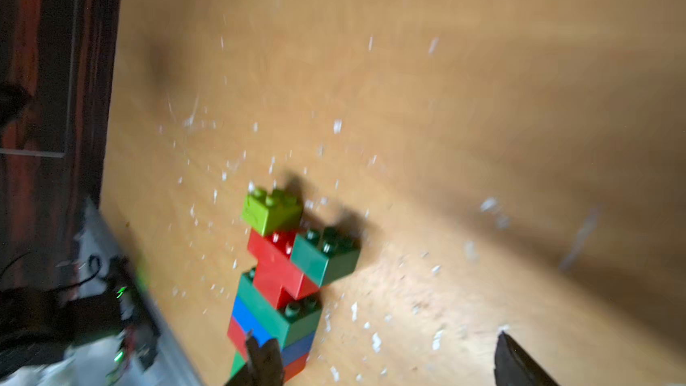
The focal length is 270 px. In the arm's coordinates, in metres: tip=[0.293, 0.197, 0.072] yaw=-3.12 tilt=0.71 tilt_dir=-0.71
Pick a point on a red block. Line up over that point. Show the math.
Red block: pixel (278, 288)
Where the gripper would land: (446, 295)
Error right in the image ≈ -0.112 m
Error up in the image ≈ -0.010 m, after correcting for the viewing angle (in raw pixels, the point is above the landing spot)
Image right, in the arm's axes = (cos(yaw), sin(yaw)) = (cos(-3.12), sin(-3.12)) = (-1.000, -0.022)
Image up, in the arm's axes = (-sin(yaw), cos(yaw)) = (0.022, -1.000)
Move = error right × image right + error up × image up = -0.112 × (-1.000, -0.022) + (-0.010) × (0.022, -1.000) = (0.112, 0.012) m
Target = tip + move = (0.293, 0.197) + (0.112, 0.012) = (0.405, 0.209) m
Length of the move = √(0.112² + 0.012²) = 0.113 m
Already lined up (within 0.02 m)? 0.113 ≥ 0.02, so no
